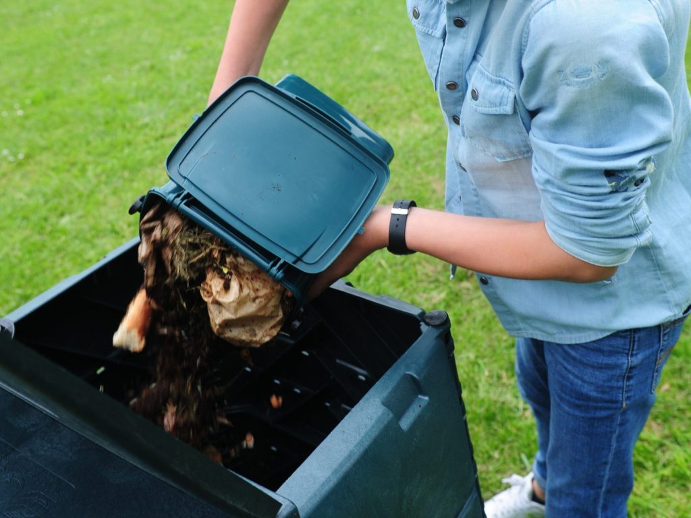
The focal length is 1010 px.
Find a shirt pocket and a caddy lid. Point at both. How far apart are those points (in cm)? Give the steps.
Shirt pocket: pixel (493, 117), depth ~ 116.6 cm
Caddy lid: pixel (279, 172), depth ~ 122.7 cm
Difference across the image ~ 25.8 cm
Depth difference = 122.7 - 116.6 = 6.1 cm
Straight-line distance = sqrt(difference across the image**2 + depth difference**2) = sqrt(25.8**2 + 6.1**2) = 26.5 cm
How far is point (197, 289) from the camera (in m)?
1.277
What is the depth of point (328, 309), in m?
1.439
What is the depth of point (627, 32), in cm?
101.2
